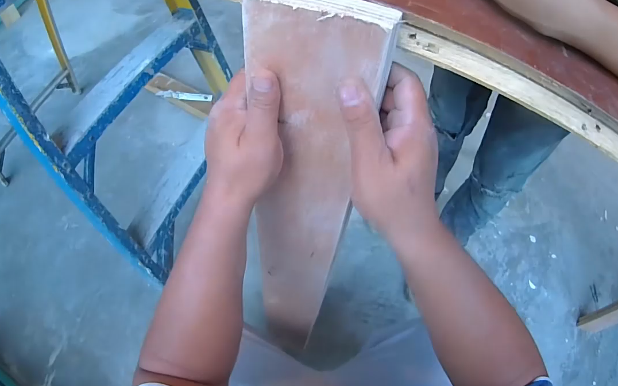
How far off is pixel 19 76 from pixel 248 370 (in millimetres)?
1842

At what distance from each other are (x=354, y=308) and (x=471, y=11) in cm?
86.9

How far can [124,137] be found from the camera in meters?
1.201

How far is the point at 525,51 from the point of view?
0.211 metres

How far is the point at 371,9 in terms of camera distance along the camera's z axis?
0.206 meters

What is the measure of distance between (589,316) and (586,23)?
126.5 centimetres

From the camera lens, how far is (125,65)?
0.609 m

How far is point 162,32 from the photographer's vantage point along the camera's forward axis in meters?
0.673

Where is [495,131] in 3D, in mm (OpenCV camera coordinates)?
(375, -122, 629)

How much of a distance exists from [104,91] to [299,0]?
0.534 metres

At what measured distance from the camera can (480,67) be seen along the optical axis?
0.237 meters

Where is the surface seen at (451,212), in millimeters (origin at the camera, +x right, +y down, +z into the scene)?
(369, 49, 861)

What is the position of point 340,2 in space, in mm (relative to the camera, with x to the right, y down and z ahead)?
(22, -126, 209)

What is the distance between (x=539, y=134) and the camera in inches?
21.09

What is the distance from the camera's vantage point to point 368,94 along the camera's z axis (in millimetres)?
225

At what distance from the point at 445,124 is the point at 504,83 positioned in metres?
0.548

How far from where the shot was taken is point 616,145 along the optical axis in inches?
8.56

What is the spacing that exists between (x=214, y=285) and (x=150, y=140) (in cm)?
102.1
